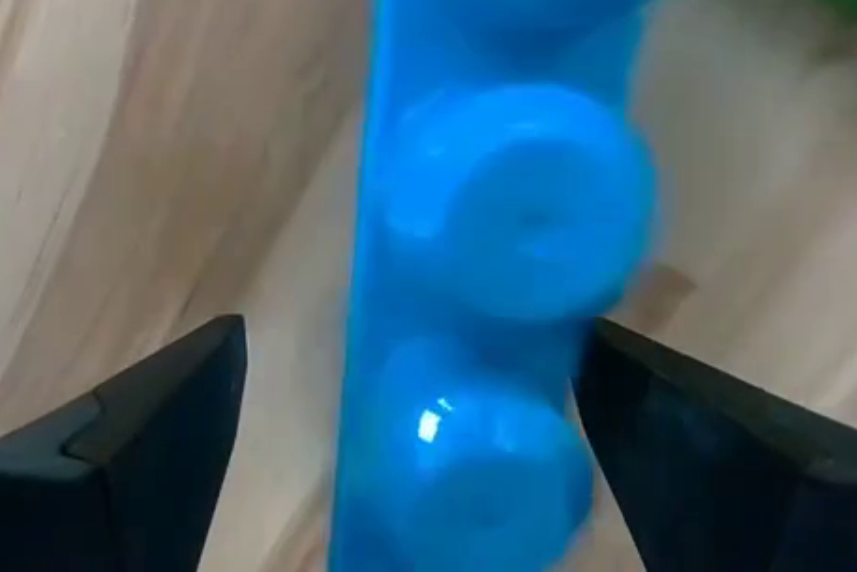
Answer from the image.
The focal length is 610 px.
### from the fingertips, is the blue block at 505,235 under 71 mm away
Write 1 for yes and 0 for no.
1

